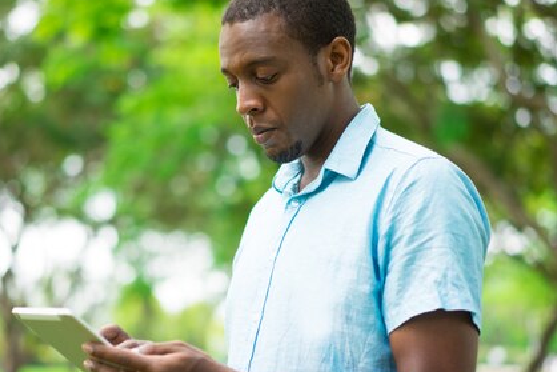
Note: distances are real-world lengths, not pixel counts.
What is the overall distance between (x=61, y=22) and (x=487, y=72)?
727 cm

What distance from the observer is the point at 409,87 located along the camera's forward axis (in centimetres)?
1689

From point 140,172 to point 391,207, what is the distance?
1865cm

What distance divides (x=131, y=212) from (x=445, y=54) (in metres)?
15.3

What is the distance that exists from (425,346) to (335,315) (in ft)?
0.70

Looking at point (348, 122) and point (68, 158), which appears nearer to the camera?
point (348, 122)

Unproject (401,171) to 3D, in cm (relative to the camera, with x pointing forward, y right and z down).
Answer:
(213, 24, -3)

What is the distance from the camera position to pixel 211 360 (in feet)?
6.32

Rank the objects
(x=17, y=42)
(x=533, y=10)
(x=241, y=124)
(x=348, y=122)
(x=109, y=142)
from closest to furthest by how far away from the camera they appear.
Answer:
1. (x=348, y=122)
2. (x=533, y=10)
3. (x=241, y=124)
4. (x=17, y=42)
5. (x=109, y=142)

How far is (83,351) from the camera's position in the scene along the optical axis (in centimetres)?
209

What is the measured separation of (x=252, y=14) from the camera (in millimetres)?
2275

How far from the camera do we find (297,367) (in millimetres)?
2139

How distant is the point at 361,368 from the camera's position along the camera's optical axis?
2.08m

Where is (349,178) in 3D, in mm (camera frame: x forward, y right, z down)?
(2251, 145, -16)

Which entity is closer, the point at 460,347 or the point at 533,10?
the point at 460,347

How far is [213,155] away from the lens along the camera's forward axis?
22318 millimetres

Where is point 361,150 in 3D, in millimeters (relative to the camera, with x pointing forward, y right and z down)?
(2279, 172, -74)

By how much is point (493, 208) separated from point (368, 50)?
30.3 feet

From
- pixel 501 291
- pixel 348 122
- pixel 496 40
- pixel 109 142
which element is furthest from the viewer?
pixel 501 291

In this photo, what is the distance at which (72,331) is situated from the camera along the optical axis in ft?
6.61

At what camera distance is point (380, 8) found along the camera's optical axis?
1437cm

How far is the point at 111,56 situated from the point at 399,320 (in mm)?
12406

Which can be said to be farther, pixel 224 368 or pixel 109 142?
pixel 109 142
